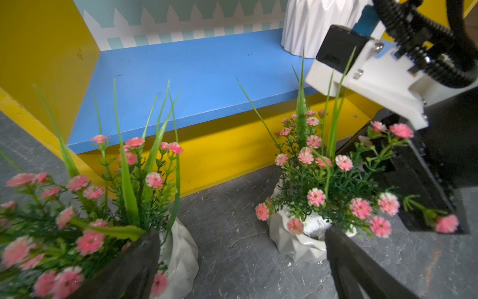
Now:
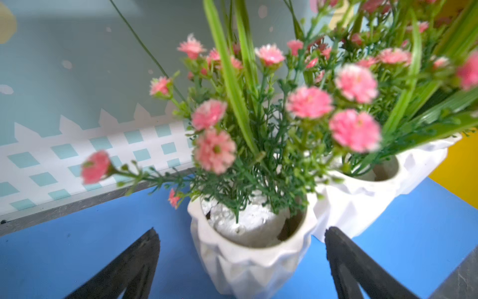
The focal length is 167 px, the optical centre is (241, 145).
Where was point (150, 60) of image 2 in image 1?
out of view
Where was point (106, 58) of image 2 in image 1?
out of view
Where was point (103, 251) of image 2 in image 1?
[167, 55]
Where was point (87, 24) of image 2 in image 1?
out of view
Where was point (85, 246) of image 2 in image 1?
[156, 54]
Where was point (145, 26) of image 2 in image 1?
out of view
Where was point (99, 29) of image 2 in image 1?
out of view
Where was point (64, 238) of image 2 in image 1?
[143, 51]
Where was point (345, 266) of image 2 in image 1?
on the gripper
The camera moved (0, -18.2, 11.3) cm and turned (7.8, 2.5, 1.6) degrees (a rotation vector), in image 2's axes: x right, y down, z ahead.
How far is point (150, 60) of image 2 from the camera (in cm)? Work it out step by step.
Same point in image 1: out of view, so can't triangulate
Depth ≈ 29.7 cm
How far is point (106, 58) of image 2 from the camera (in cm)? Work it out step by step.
Same point in image 1: out of view, so can't triangulate
Depth ≈ 27.1 cm
